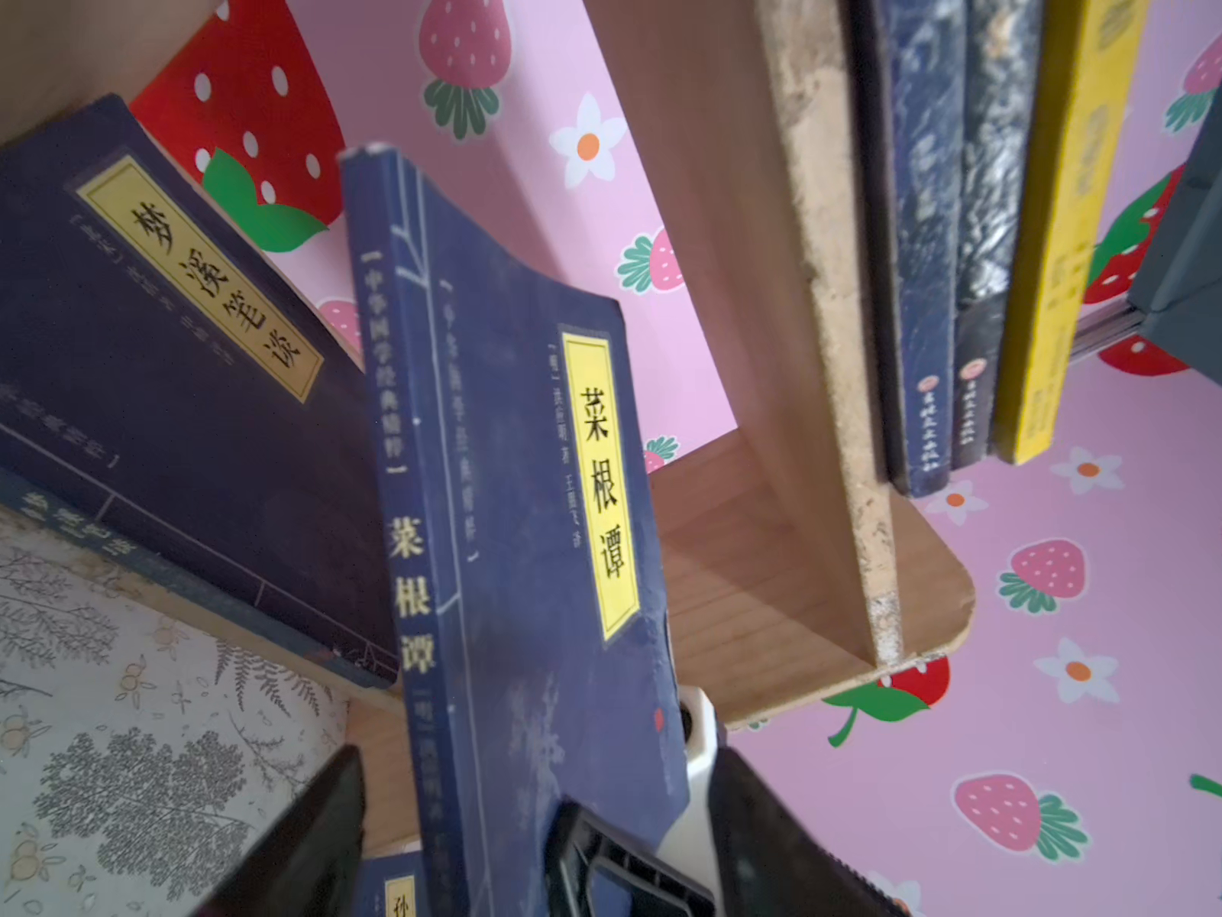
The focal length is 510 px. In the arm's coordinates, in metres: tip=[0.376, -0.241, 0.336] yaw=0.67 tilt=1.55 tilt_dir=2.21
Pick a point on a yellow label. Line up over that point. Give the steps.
Yellow label: pixel (124, 196)
Where the gripper would land: (456, 812)
Error right in the picture ≈ -0.147 m
Error up in the picture ≈ 0.146 m
Picture right, in the arm's axes = (cos(yaw), sin(yaw)) = (cos(0.67), sin(0.67)) = (0.784, 0.621)
Picture up, in the arm's axes = (-sin(yaw), cos(yaw)) = (-0.621, 0.784)
Move = error right × picture right + error up × picture up = -0.147 × (0.784, 0.621) + 0.146 × (-0.621, 0.784) = (-0.206, 0.023) m
New position = tip + move = (0.376, -0.241) + (-0.206, 0.023) = (0.170, -0.218) m
Distance to move = √((-0.206)² + 0.023²) = 0.207 m
Already lined up (within 0.02 m)? 0.207 ≥ 0.02, so no
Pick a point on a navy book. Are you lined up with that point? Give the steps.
Navy book: pixel (73, 345)
Where the gripper would land: (456, 812)
Error right in the picture ≈ -0.113 m
Error up in the picture ≈ 0.093 m
Picture right, in the arm's axes = (cos(yaw), sin(yaw)) = (cos(0.67), sin(0.67)) = (0.784, 0.621)
Picture up, in the arm's axes = (-sin(yaw), cos(yaw)) = (-0.621, 0.784)
Move = error right × picture right + error up × picture up = -0.113 × (0.784, 0.621) + 0.093 × (-0.621, 0.784) = (-0.146, 0.003) m
New position = tip + move = (0.376, -0.241) + (-0.146, 0.003) = (0.230, -0.238) m
Distance to move = √((-0.146)² + 0.003²) = 0.146 m
Lined up (within 0.02 m)? 0.146 ≥ 0.02, so no
